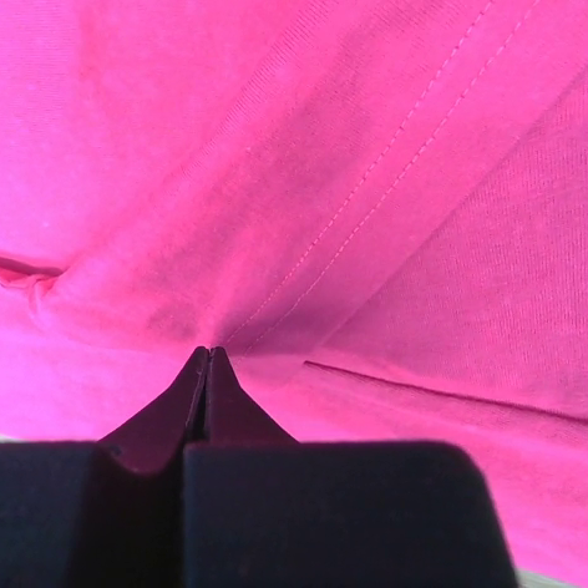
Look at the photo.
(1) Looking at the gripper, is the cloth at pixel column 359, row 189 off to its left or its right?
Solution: I'm going with right.
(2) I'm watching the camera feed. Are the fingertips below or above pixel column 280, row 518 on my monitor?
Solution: The fingertips appear above pixel column 280, row 518 in the 2D image.
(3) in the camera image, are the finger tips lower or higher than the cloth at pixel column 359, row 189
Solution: In the camera image, the finger tips appear lower than the cloth at pixel column 359, row 189.
